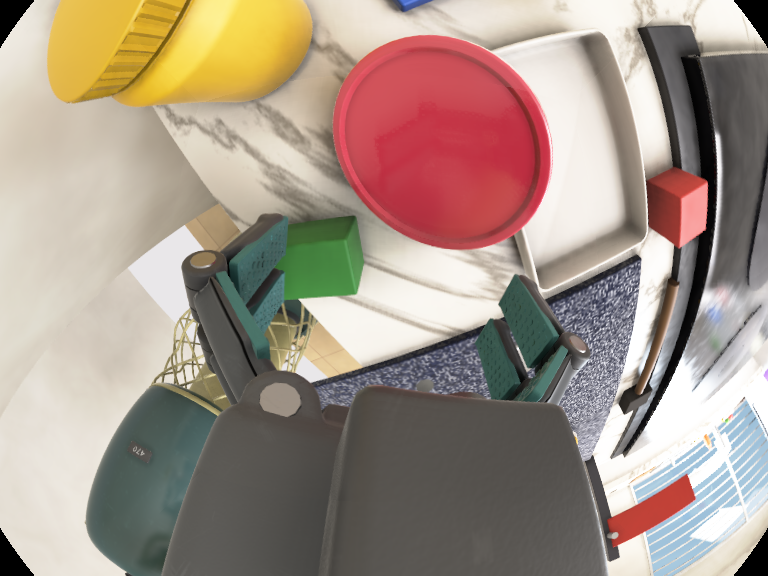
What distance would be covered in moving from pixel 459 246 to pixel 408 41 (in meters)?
0.098

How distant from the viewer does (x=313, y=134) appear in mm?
157

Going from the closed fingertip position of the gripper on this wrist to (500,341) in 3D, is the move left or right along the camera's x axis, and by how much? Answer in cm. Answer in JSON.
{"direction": "right", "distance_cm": 5.4}

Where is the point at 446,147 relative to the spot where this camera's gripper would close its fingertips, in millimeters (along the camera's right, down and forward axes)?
(21, -58, -35)

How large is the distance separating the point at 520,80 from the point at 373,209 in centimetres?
10.0

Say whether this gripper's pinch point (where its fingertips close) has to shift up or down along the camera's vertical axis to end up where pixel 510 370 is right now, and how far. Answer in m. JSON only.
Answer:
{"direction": "down", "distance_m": 0.038}

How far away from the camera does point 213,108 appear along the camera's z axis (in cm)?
14.1

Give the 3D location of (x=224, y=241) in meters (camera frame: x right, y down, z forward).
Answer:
(-0.814, -0.237, 1.217)

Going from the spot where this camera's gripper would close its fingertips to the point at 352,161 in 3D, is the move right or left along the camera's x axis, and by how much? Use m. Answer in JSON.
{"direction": "left", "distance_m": 0.022}

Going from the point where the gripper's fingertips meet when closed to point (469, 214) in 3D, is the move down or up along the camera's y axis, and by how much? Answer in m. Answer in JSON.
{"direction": "up", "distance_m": 0.034}

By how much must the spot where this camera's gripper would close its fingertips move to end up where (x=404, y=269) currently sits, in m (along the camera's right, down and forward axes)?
(0.011, -0.014, 0.077)

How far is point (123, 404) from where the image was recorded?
3.233 ft

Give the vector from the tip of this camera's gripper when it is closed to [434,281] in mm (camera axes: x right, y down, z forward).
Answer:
(35, -5, 81)

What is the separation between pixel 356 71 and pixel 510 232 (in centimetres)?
9.8

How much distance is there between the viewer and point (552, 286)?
182mm

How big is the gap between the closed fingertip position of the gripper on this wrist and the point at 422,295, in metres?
0.094

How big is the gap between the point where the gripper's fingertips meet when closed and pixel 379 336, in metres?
0.127

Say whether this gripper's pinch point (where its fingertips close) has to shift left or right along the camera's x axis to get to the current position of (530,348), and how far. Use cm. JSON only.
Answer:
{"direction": "right", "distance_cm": 5.7}

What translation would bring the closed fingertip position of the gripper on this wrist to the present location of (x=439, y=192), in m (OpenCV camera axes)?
(0.020, -0.044, -0.016)

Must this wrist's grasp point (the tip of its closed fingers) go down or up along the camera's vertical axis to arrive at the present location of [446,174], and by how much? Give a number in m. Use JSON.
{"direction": "up", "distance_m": 0.050}
